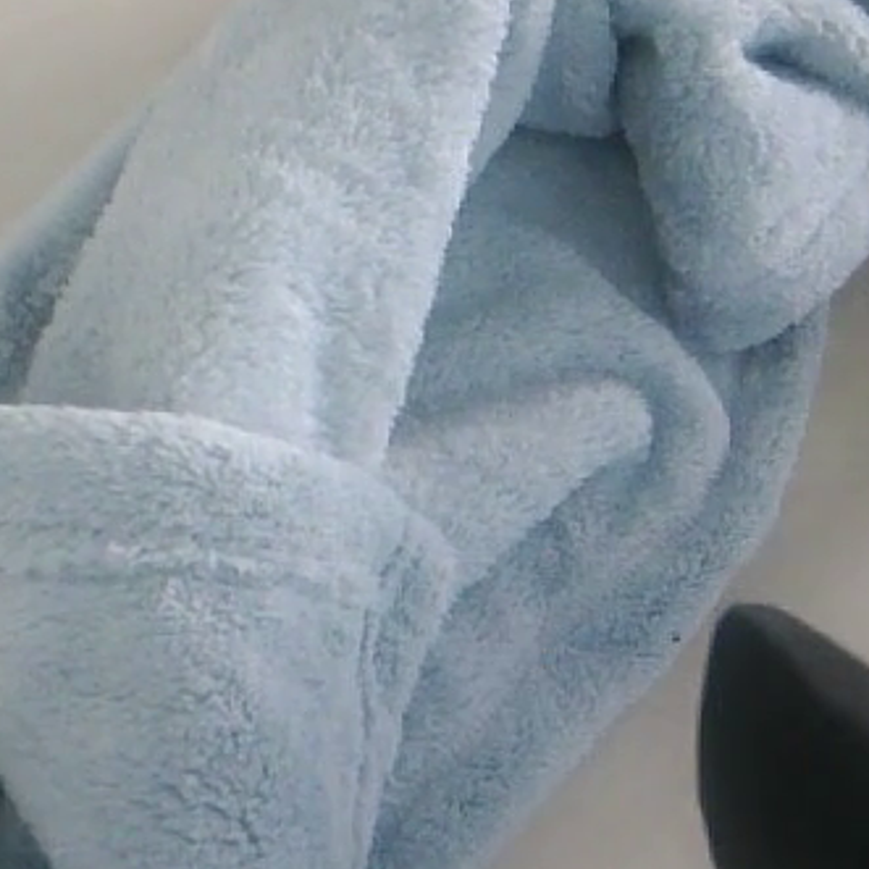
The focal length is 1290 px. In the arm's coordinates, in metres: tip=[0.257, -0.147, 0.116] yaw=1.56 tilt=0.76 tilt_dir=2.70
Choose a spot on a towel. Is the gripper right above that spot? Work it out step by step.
Towel: at (350, 439)
Where the gripper would land: (168, 796)
Offset right in the picture ≈ 0.033 m
Offset up in the picture ≈ 0.061 m
Picture right, in the arm's axes = (cos(yaw), sin(yaw)) = (cos(1.56), sin(1.56)) = (0.011, 1.000)
Picture up, in the arm's axes = (-sin(yaw), cos(yaw)) = (-1.000, 0.011)
Move = offset right * picture right + offset up * picture up = 0.033 * (0.011, 1.000) + 0.061 * (-1.000, 0.011) = (-0.061, 0.034) m
Target = tip + move = (0.257, -0.147) + (-0.061, 0.034) = (0.196, -0.113) m
Length of the move = sqrt((-0.061)^2 + 0.034^2) = 0.070 m
Lined up (within 0.02 m)? 0.070 >= 0.02, so no
